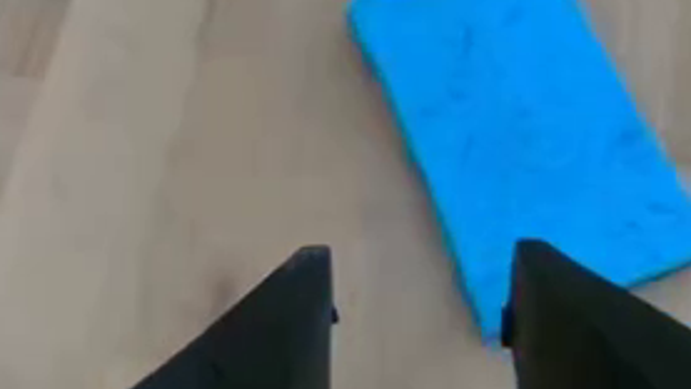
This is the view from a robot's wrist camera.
how far away is the spot at x=507, y=367 from the camera in this shot
Use a full sentence.
The camera is separated from the spot at x=507, y=367 by 21.5 cm.
Depth comparison between the spot at x=33, y=153 and the spot at x=168, y=370: which is farther? Use a full sentence.
Between the spot at x=33, y=153 and the spot at x=168, y=370, the object deeper in the scene is the spot at x=33, y=153.
How far is the spot at x=375, y=51 from me, looking through this camera? Use a full sentence.
The distance between the lens and the spot at x=375, y=51 is 23.0 cm.
For this image, determine the depth of the spot at x=382, y=307. Use a full sentence.
Looking through the camera, the spot at x=382, y=307 is about 22.2 cm away.
the depth at the spot at x=639, y=317? Use a full sentence.
The picture puts the spot at x=639, y=317 at a depth of 8.2 cm.
